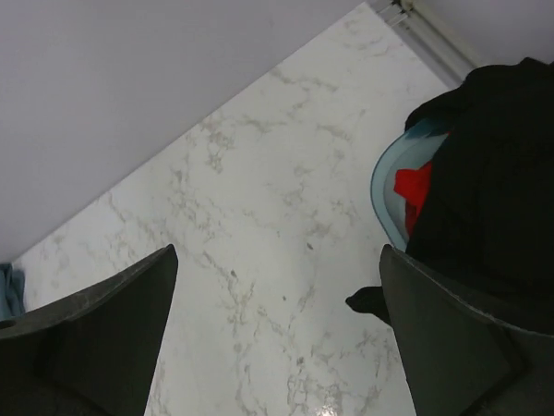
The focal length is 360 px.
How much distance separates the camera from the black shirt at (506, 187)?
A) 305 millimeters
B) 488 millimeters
A

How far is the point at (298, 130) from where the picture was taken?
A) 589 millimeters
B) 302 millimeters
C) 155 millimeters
A

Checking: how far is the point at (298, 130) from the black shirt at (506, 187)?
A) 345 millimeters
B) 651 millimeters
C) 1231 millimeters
A

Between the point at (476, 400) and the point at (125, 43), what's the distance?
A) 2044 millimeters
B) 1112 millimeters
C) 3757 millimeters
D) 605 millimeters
D

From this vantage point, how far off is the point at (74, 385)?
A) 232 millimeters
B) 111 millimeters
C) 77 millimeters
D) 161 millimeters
C

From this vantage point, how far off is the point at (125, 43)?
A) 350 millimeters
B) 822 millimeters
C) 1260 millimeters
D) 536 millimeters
D

